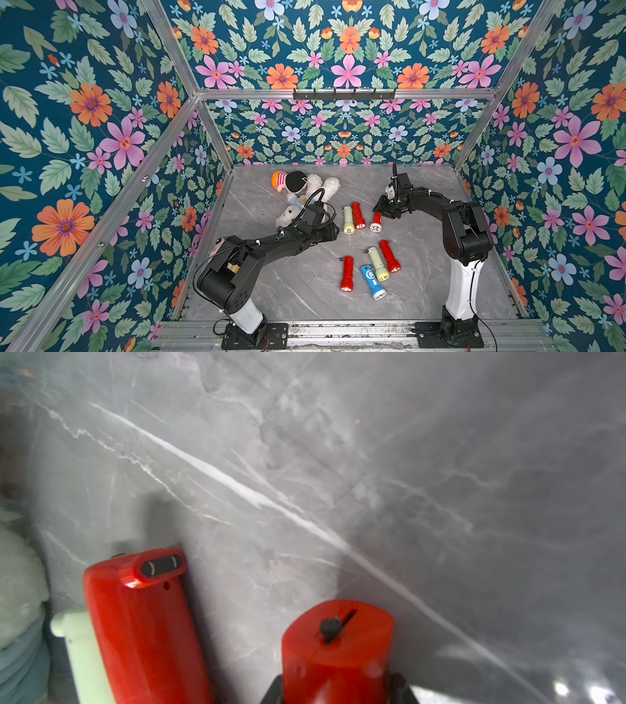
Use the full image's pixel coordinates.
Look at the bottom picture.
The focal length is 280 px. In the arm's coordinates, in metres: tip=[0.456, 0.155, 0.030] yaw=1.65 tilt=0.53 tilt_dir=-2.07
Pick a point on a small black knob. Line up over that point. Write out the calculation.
Small black knob: pixel (329, 626)
Going straight down, the gripper lands at: (333, 690)
Error right in the picture ~ 0.005 m
Error up in the picture ~ 0.029 m
Picture right, in the arm's axes = (cos(yaw), sin(yaw)) = (cos(1.65), sin(1.65)) = (-0.079, 0.997)
Picture up, in the arm's axes = (-sin(yaw), cos(yaw)) = (-0.997, -0.079)
Move = error right * picture right + error up * picture up = 0.005 * (-0.079, 0.997) + 0.029 * (-0.997, -0.079) = (-0.029, 0.003) m
New position = tip + move = (0.456, 0.155) + (-0.029, 0.003) = (0.427, 0.158) m
Distance to move = sqrt((-0.029)**2 + 0.003**2) = 0.029 m
Lined up before moving (within 0.02 m)? 0.029 >= 0.02, so no
